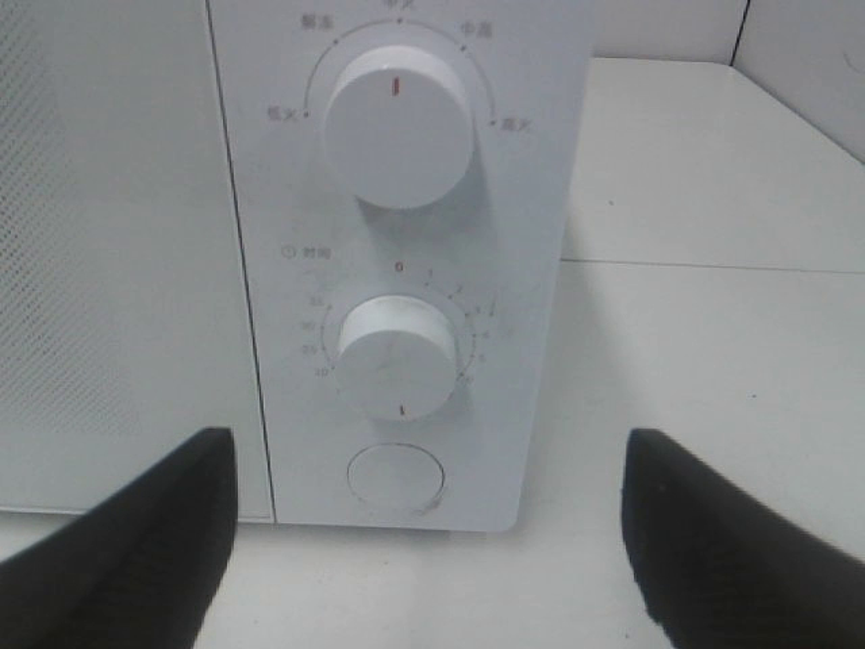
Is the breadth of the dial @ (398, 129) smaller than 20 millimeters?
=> no
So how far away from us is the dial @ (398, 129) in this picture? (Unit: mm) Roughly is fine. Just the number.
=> 165
